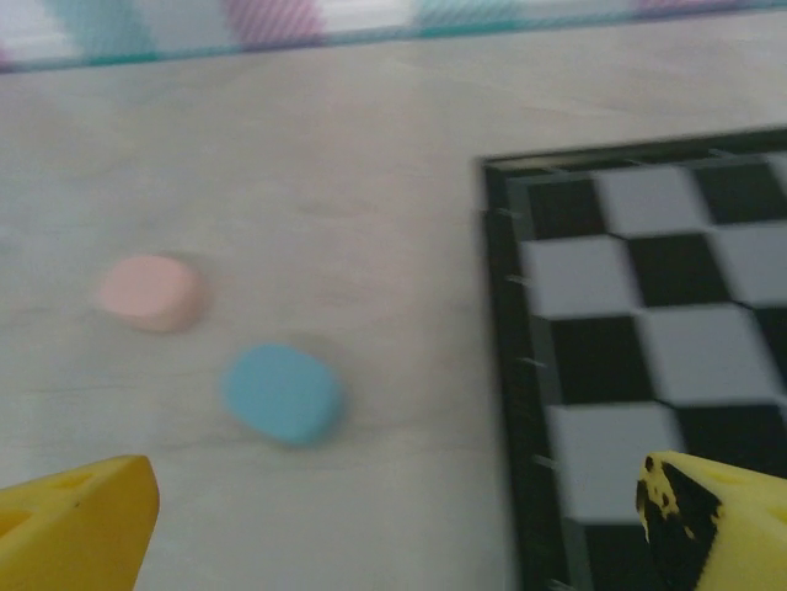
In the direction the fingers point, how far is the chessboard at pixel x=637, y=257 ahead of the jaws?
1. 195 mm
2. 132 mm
2
